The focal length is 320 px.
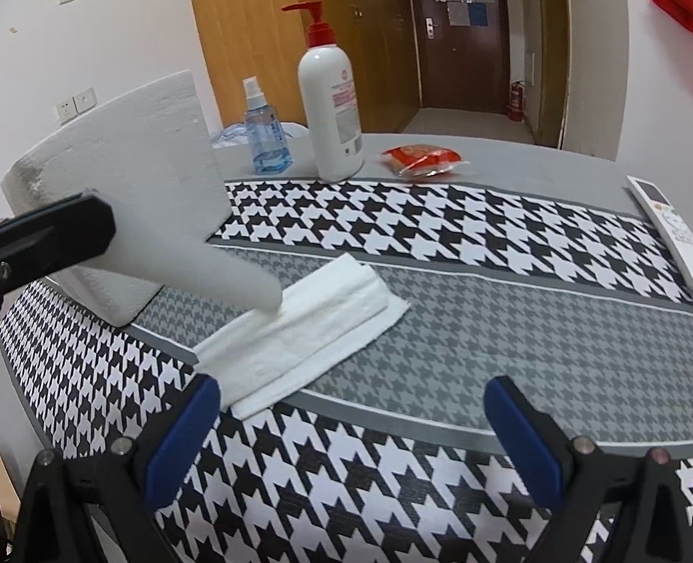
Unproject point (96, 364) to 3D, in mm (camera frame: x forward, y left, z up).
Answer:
(189, 198, -65)

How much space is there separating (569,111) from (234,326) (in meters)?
2.034

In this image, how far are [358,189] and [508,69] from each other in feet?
11.818

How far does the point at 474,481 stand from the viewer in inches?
4.34

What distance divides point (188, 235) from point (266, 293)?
6.07 inches

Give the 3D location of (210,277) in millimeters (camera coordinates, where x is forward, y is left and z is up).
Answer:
(120, 55, 2)

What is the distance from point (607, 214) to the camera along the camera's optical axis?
23.0 cm

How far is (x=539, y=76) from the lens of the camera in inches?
73.54

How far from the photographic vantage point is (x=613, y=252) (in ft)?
0.635

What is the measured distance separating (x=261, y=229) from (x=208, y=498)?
0.225m

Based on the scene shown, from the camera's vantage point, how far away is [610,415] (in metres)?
0.111

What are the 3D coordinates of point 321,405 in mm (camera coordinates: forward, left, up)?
(151, 13, -62)

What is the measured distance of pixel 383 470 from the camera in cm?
12.2

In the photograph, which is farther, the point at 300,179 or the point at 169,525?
the point at 300,179

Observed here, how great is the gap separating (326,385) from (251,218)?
0.665 feet

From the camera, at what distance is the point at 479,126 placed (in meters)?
2.643

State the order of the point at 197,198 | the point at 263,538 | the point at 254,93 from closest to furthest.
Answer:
the point at 263,538 → the point at 197,198 → the point at 254,93

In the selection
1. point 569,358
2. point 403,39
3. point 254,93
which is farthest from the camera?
point 403,39

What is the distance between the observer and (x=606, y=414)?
0.113 metres

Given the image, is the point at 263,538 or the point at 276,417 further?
the point at 276,417

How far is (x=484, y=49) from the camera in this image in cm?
251.9

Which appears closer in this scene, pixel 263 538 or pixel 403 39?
pixel 263 538

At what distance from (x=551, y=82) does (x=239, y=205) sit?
2619 millimetres
